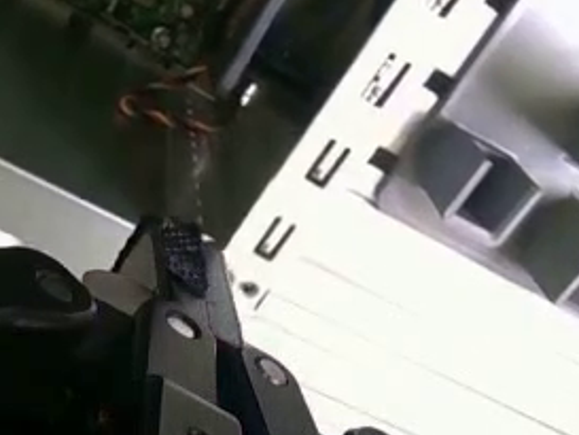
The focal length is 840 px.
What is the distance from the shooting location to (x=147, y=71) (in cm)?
33.8

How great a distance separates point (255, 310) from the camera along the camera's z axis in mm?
213

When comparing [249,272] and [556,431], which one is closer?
[249,272]

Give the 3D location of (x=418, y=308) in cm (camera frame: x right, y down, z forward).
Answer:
(6.3, 4.6, 42.8)

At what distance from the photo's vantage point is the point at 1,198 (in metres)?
0.21

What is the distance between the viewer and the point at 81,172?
0.732 ft

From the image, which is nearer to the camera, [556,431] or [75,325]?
[75,325]

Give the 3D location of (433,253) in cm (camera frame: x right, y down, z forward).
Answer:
(6.7, 1.8, 41.5)

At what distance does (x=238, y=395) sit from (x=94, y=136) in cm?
15.4

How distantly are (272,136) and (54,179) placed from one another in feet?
0.19

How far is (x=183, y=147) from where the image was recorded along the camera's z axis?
0.924 feet

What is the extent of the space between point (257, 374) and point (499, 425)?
0.38m

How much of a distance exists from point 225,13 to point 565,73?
188 millimetres

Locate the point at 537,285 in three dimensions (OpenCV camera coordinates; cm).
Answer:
(11.0, 3.1, 39.9)

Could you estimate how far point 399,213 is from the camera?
40.0 cm

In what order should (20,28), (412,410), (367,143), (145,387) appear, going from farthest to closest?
1. (412,410)
2. (20,28)
3. (367,143)
4. (145,387)

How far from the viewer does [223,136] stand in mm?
280

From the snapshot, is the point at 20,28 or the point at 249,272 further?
the point at 20,28

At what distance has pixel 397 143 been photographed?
38.7 cm

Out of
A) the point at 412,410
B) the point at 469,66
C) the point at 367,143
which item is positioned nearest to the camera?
the point at 367,143

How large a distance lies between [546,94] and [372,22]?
21.3 centimetres

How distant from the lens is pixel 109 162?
240 millimetres

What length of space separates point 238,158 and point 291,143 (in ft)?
0.17
